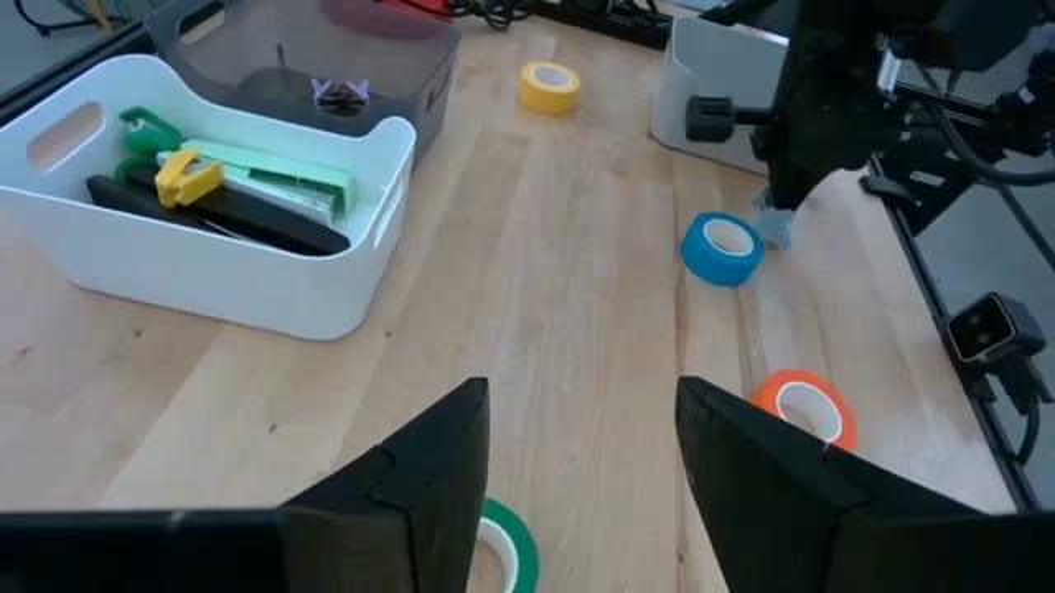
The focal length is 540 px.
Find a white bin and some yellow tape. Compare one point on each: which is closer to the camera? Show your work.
White bin: pixel (137, 257), depth ~ 27.8 cm
Yellow tape: pixel (551, 84), depth ~ 55.0 cm
Comparison: 27.8 < 55.0
Closer to the camera: white bin
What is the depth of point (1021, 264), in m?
2.150
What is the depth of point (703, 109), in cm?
40.3
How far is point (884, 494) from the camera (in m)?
0.061
